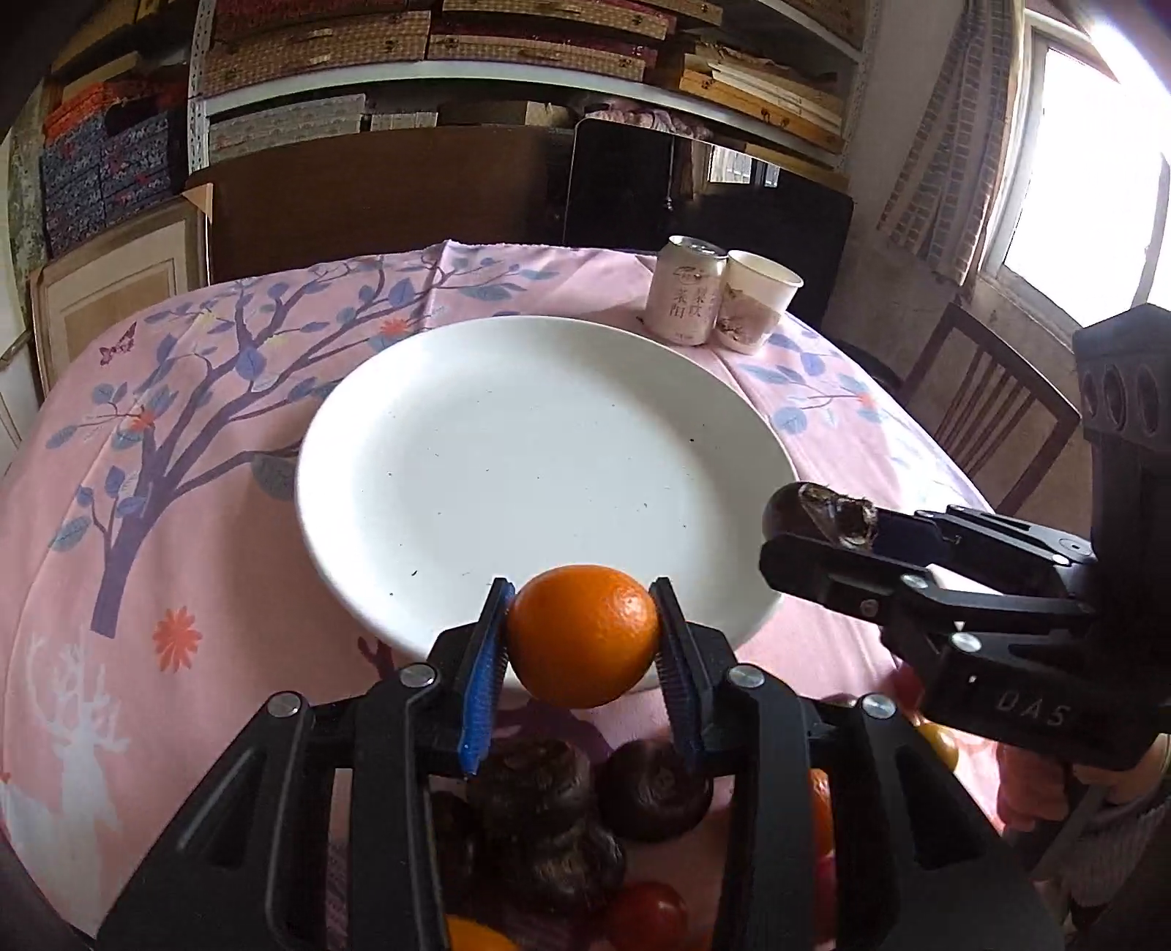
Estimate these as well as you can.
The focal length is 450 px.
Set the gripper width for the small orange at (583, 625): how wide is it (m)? 0.035 metres
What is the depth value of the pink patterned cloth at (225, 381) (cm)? 25.7 centimetres
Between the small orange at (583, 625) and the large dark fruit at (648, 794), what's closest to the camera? The small orange
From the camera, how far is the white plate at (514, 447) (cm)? 25.0 centimetres
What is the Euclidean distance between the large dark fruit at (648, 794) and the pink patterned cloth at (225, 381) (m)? 0.367 metres
